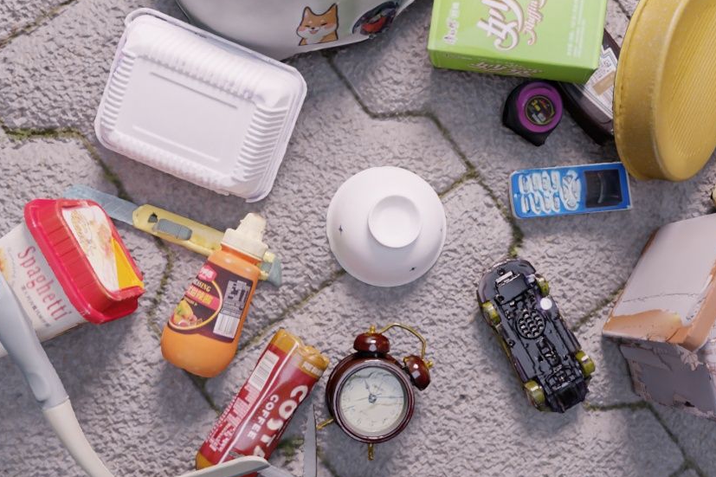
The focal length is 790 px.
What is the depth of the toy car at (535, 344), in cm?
76.5
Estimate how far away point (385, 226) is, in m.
0.71
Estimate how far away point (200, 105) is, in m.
0.68
